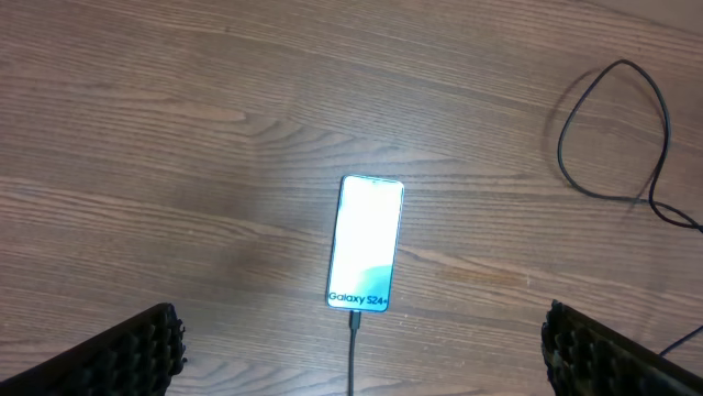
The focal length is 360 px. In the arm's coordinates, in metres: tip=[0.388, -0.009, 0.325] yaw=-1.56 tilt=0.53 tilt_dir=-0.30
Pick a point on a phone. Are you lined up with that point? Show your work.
Phone: at (367, 229)
Going straight down, the gripper lands at: (300, 239)
Error right in the picture ≈ 0.078 m
Error up in the picture ≈ 0.013 m
Picture right, in the arm's axes = (cos(yaw), sin(yaw)) = (cos(-1.56), sin(-1.56)) = (0.011, -1.000)
Picture up, in the arm's axes = (-sin(yaw), cos(yaw)) = (1.000, 0.011)
Move = error right * picture right + error up * picture up = 0.078 * (0.011, -1.000) + 0.013 * (1.000, 0.011) = (0.014, -0.078) m
New position = tip + move = (0.388, -0.009) + (0.014, -0.078) = (0.402, -0.087) m
Distance to move = sqrt(0.014^2 + (-0.078)^2) = 0.079 m
Lined up (within 0.02 m)? 0.079 >= 0.02, so no
